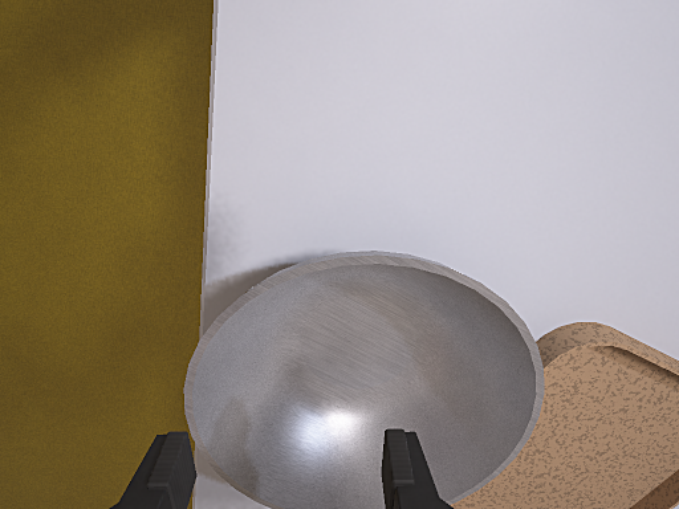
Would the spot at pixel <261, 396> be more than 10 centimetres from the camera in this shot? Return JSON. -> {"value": true}
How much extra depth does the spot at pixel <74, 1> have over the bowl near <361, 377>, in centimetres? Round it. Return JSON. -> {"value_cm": 65}
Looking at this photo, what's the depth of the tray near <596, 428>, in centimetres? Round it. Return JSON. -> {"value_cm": 23}
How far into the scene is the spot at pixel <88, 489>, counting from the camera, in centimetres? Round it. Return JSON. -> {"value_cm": 150}
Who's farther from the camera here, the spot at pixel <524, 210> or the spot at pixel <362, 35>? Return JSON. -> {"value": "spot at pixel <524, 210>"}
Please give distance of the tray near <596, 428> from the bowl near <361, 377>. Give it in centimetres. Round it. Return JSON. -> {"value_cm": 13}
